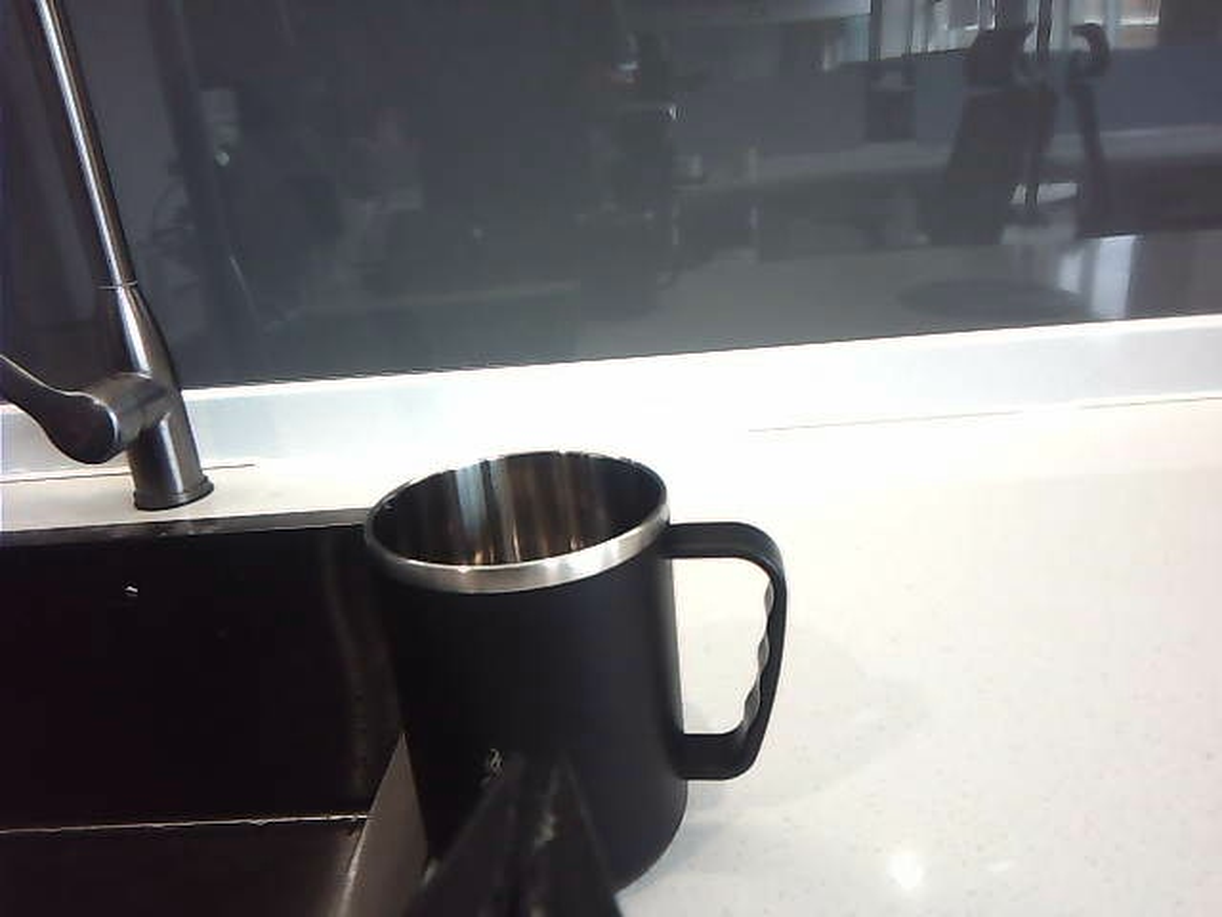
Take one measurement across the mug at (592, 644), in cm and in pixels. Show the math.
Actual span ~ 12.2 cm
Edge pixels: (552, 451), (641, 873)
Apparent span = sqrt((641 - 552)**2 + (873 - 451)**2) = 431 px
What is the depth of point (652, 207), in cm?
59.5
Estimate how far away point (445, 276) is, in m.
0.61
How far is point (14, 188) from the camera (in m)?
0.59
